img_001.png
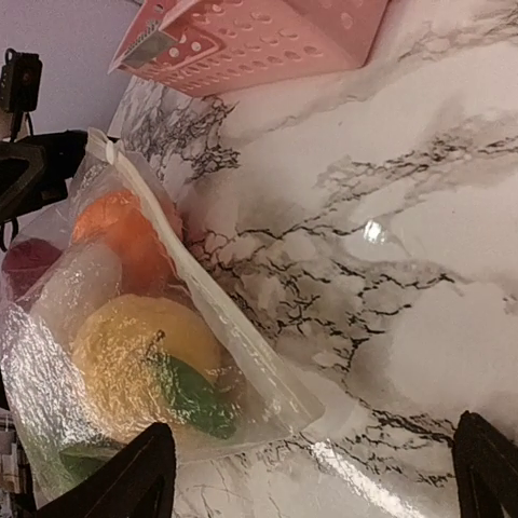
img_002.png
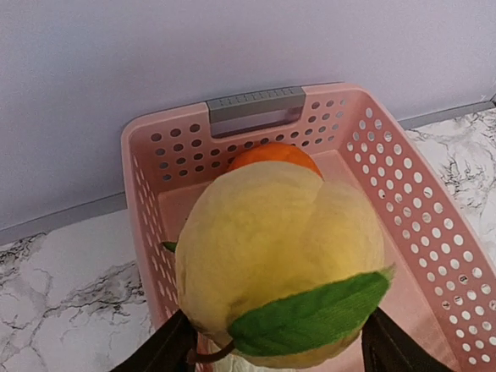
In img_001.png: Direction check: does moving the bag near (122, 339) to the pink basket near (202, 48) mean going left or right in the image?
right
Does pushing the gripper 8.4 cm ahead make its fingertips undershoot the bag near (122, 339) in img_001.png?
no
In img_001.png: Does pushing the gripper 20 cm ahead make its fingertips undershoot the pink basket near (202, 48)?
no
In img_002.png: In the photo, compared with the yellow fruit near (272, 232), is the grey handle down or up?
up
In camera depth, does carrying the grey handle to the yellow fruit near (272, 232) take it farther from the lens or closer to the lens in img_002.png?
closer
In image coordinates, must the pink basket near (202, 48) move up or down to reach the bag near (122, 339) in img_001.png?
down
